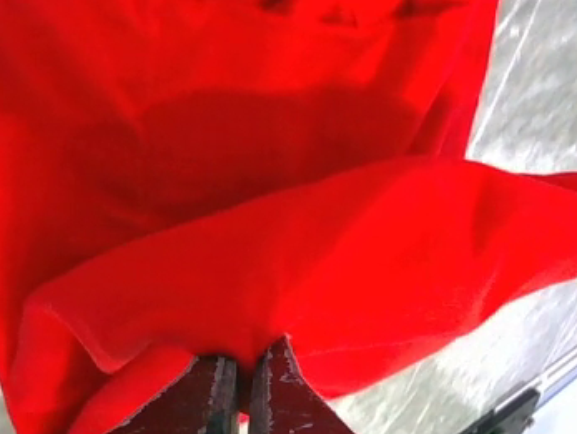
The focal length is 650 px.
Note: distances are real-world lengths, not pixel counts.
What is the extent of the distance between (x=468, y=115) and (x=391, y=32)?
0.246 feet

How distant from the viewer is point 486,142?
386 millimetres

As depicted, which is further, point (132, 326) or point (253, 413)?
point (132, 326)

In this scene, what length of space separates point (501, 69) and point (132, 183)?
22.8 centimetres

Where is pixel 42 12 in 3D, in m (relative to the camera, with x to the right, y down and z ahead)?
(-0.067, -0.056, 0.180)

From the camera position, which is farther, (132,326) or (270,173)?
(270,173)

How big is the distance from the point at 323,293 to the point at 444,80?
16.7 centimetres

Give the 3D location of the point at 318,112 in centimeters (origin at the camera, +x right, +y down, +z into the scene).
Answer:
(1.2, -4.1, 25.8)

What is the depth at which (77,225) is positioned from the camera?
0.21m

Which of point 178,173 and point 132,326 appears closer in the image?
point 132,326

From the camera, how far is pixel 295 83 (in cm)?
24.7

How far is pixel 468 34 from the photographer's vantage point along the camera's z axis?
0.953ft

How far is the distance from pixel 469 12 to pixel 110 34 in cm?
15.8

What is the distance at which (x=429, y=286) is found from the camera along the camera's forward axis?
0.575 ft

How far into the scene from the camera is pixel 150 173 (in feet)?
0.74

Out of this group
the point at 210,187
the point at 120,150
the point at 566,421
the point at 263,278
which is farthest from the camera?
the point at 566,421

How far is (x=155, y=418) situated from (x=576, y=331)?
0.72 meters

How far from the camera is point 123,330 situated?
0.15 metres

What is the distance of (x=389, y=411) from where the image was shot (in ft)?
1.56

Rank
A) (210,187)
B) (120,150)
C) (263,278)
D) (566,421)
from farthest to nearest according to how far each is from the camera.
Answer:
(566,421) → (210,187) → (120,150) → (263,278)

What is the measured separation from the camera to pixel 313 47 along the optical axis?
0.806 feet

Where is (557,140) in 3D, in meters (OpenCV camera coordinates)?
(0.183, -0.052, 0.449)

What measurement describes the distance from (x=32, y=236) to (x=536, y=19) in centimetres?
28.8
